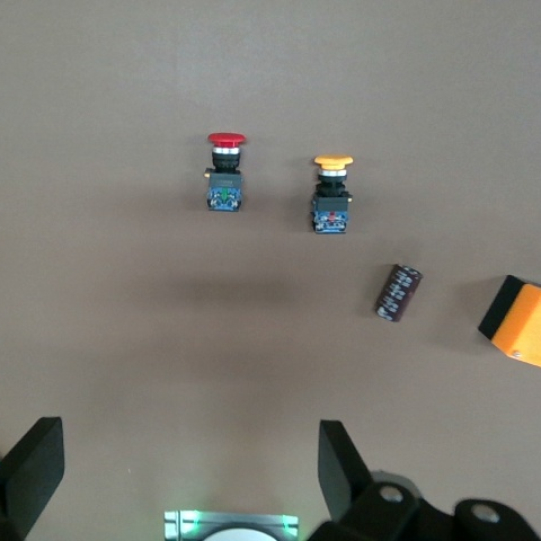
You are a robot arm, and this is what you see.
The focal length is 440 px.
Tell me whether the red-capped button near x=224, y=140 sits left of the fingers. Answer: Nope.
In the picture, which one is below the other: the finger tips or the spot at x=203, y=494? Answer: The spot at x=203, y=494.
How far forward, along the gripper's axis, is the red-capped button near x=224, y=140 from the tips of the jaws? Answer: About 0.293 m.
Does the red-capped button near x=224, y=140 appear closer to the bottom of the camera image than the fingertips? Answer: Nope.
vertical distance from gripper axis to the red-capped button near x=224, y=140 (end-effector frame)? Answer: Up 0.159 m.
